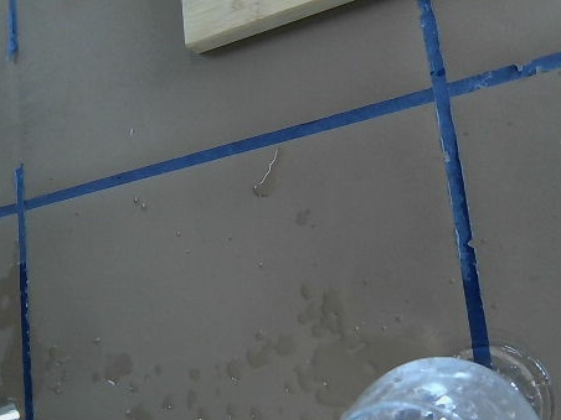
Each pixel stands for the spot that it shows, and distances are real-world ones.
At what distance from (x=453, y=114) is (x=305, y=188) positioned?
0.115 metres

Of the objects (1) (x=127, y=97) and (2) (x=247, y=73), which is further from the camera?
(1) (x=127, y=97)

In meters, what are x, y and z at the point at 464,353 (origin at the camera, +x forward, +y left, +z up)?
(0.351, -0.116, -0.090)

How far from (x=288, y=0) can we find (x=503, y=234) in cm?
22.8

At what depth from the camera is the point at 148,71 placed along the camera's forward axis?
1.656 ft

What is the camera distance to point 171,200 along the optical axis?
1.557 feet

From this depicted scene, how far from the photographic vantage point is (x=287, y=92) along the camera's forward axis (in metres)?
0.437

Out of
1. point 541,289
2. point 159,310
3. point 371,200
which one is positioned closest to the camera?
point 541,289

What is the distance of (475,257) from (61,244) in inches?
14.27

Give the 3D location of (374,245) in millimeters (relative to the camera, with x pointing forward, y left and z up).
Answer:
(389, -64, -25)

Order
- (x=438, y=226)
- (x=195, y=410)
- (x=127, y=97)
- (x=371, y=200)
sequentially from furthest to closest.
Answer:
(x=127, y=97) > (x=195, y=410) > (x=371, y=200) > (x=438, y=226)

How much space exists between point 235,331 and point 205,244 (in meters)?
0.073

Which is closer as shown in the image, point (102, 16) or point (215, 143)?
point (215, 143)

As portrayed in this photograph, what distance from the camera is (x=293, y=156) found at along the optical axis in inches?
16.82

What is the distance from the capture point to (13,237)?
558 mm

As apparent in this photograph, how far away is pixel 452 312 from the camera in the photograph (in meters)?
0.358

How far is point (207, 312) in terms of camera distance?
1.456 ft

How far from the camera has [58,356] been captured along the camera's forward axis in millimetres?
511

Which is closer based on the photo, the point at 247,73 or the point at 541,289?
the point at 541,289

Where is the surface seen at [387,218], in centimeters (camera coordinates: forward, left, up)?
(38.7, -7.3, -0.6)

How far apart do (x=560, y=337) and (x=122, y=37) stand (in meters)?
0.428

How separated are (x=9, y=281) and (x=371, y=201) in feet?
1.190

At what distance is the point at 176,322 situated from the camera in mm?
456
